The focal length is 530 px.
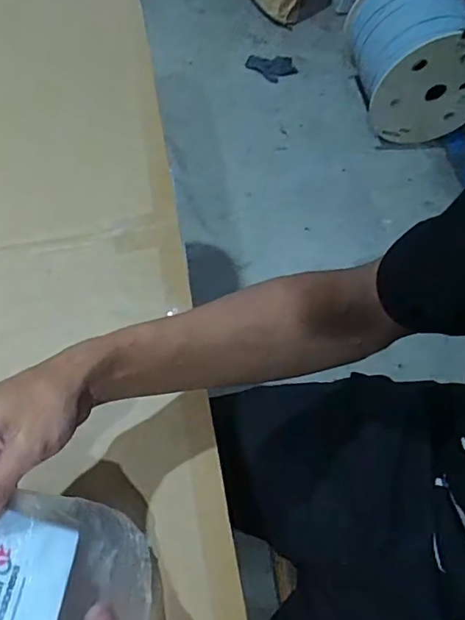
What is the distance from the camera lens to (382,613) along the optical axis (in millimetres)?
443

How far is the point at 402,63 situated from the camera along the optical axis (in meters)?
1.41

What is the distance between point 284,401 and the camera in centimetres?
57.6

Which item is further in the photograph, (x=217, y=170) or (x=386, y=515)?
(x=217, y=170)

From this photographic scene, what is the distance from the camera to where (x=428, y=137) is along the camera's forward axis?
63.43 inches

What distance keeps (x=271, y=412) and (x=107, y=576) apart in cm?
26.5

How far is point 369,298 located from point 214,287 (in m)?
0.89

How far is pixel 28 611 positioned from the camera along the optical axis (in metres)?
0.30

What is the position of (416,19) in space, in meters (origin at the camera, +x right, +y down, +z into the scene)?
(0.475, -0.758, 1.461)

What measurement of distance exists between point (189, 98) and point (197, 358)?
4.636 ft

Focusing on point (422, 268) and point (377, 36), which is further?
point (377, 36)

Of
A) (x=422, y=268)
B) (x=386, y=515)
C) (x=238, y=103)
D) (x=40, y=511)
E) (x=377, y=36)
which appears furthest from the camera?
(x=238, y=103)

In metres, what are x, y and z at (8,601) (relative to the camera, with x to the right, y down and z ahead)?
(-0.130, 0.170, 0.297)

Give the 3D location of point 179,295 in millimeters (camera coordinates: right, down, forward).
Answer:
(-53, -15, 524)

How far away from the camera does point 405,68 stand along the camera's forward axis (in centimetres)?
143.1

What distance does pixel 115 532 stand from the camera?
36.8 centimetres

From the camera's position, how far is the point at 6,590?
0.981ft

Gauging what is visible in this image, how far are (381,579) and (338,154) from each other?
4.506 feet

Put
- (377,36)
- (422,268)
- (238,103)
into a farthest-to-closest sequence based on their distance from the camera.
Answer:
1. (238,103)
2. (377,36)
3. (422,268)

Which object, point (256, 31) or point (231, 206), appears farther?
point (256, 31)

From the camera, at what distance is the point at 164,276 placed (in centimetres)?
53.4

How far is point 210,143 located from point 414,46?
1.890 feet

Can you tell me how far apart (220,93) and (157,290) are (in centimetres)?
130.9
